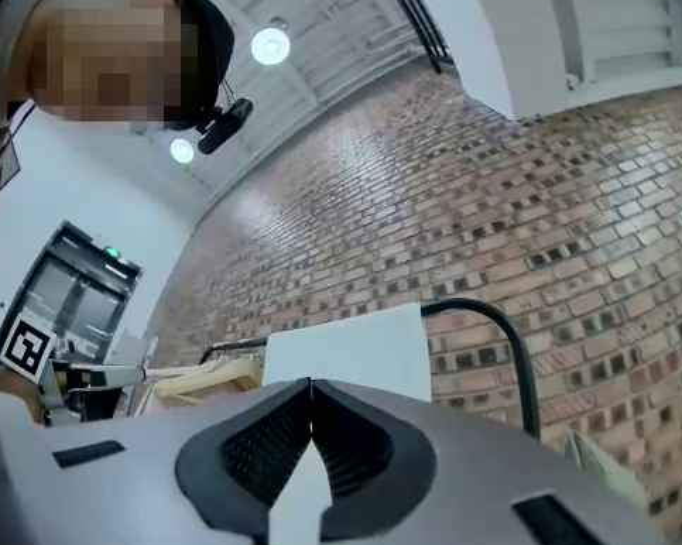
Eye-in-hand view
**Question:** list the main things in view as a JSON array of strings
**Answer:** ["gripper", "brick wall", "person with blurred face", "ceiling lights", "double doors", "green exit sign", "fiducial marker", "white panel", "black curved tube"]

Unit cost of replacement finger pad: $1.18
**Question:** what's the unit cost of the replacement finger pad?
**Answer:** $1.18

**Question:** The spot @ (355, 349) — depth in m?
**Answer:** Around 0.414m

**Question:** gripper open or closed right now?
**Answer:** Closed, tips touching

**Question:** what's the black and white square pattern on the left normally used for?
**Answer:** It's a fiducial marker, used by cameras to track position and orientation.

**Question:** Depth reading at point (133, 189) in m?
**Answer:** Around 3.379m

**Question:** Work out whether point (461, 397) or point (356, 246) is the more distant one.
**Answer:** Point (356, 246)

